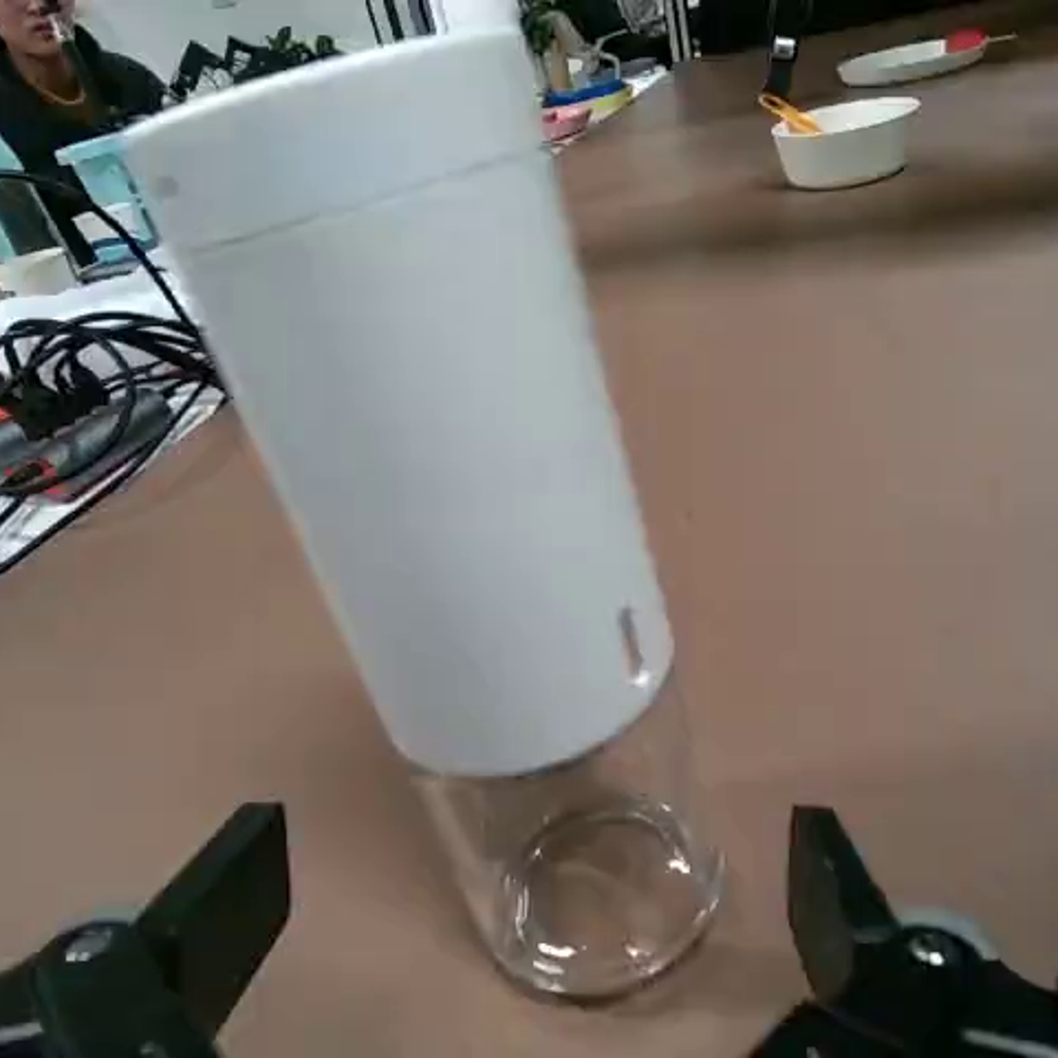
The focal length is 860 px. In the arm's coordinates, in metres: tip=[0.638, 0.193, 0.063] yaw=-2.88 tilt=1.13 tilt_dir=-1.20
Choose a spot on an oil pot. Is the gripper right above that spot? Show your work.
Oil pot: at (479, 483)
Spot straight below the gripper: (545, 818)
Gap right in the image ≈ 0.007 m (measured in the arm's xy plane; from this camera angle, the point appears left of the landing spot)
Gap up in the image ≈ 0.008 m
Image right, in the arm's axes = (cos(yaw), sin(yaw)) = (cos(-2.88), sin(-2.88)) = (-0.966, -0.259)
Image up, in the arm's axes = (-sin(yaw), cos(yaw)) = (0.259, -0.966)
Move = gap right × image right + gap up × image up = 0.007 × (-0.966, -0.259) + 0.008 × (0.259, -0.966) = (-0.005, -0.010) m
New position = tip + move = (0.638, 0.193) + (-0.005, -0.010) = (0.633, 0.183) m
Distance to move = √((-0.005)² + (-0.010)²) = 0.011 m
Lined up (within 0.02 m)? 0.011 < 0.02, so yes
